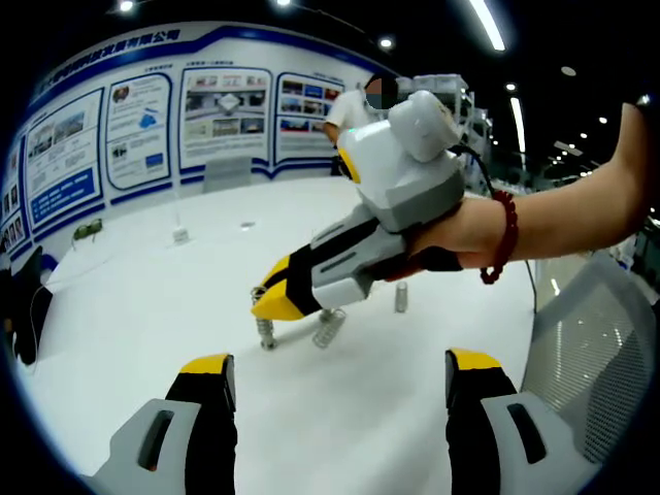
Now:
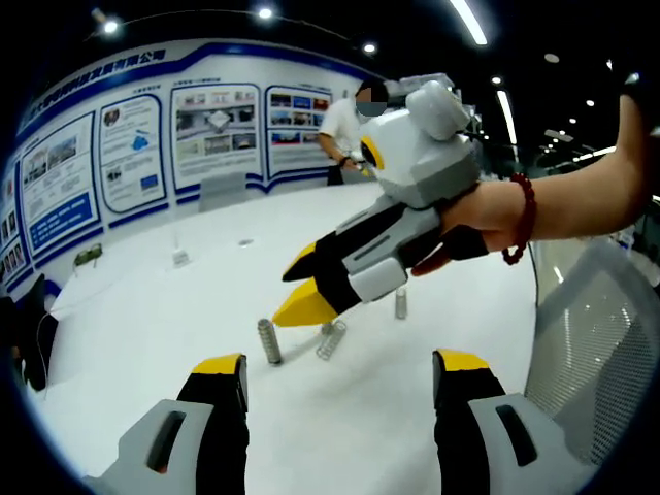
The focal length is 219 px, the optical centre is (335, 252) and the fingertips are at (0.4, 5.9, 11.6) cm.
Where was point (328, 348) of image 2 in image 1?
[325, 336]
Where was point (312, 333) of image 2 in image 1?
[310, 319]
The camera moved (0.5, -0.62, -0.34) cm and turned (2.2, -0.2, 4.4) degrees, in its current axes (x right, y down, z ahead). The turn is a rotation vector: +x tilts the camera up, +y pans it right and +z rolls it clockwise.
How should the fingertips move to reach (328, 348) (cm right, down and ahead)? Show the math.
Same point in image 1: (325, 336)
Lens distortion: small
Without the rotation = (325, 336) rotated by (-2.2, 0.2, -4.4) degrees = (333, 346)
Disparity in x = 333 - 328 = 5 px, too small to triangulate
Depth by eye ~ 22.1 cm
Right of the camera ~ -0.8 cm
Down from the camera ~ 10.4 cm
From the fingertips = (right, down, depth) - fingertips = (-0.8, 10.4, 22.1) - (0.4, 5.9, 11.6) = (-1.2, 4.5, 10.5) cm
Between the fingers? no
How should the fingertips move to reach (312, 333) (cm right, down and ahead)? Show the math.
Same point in image 1: (310, 319)
Lens distortion: small
Without the rotation = (310, 319) rotated by (-2.2, 0.2, -4.4) degrees = (316, 330)
Disparity in x = 316 - 312 = 4 px, too small to triangulate
Depth by eye ~ 24.8 cm
Right of the camera ~ -2.7 cm
Down from the camera ~ 9.7 cm
From the fingertips = (right, down, depth) - fingertips = (-2.7, 9.7, 24.8) - (0.4, 5.9, 11.6) = (-3.1, 3.8, 13.2) cm
Between the fingers? no
